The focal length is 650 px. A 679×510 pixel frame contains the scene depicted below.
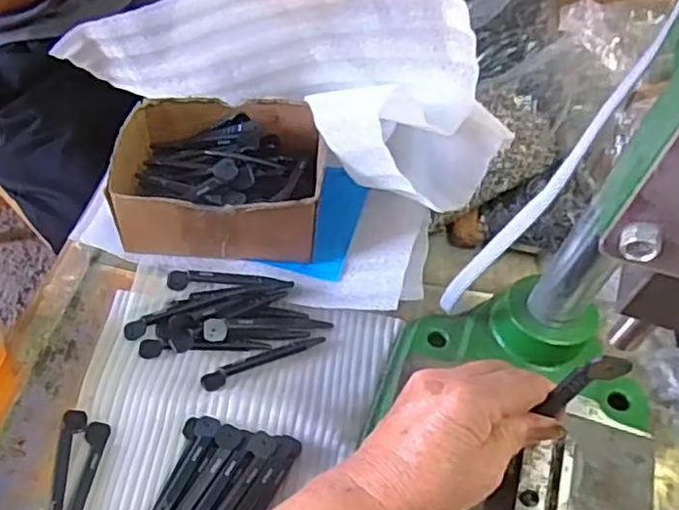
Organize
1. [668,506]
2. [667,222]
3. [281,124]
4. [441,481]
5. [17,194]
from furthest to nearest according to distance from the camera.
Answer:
1. [17,194]
2. [281,124]
3. [668,506]
4. [441,481]
5. [667,222]

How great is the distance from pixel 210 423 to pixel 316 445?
0.241ft

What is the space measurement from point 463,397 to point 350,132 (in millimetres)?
228

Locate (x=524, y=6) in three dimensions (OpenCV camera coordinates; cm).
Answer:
(14.0, -19.8, 59.7)

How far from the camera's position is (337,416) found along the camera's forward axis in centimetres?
45.0

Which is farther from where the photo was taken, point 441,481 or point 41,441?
point 41,441

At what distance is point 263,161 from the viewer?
53.3cm

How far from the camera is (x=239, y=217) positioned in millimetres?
475

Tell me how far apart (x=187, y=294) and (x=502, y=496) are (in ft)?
0.868

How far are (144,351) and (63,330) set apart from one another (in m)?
0.068

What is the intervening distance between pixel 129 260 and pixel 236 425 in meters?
0.176

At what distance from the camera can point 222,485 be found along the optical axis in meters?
0.398

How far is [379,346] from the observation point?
49.7 cm

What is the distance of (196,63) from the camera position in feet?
1.768

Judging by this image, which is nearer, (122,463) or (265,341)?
(122,463)

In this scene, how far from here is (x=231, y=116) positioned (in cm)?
54.7

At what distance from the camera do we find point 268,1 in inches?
19.10

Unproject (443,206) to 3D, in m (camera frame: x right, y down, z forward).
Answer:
(0.069, -0.032, 0.500)

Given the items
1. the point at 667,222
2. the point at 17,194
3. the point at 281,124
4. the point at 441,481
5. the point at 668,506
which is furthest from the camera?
the point at 17,194

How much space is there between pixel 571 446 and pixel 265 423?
0.610 ft

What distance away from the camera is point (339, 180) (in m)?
0.552

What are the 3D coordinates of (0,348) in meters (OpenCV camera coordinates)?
(-0.253, 0.069, 0.438)

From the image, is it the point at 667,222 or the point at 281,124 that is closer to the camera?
the point at 667,222
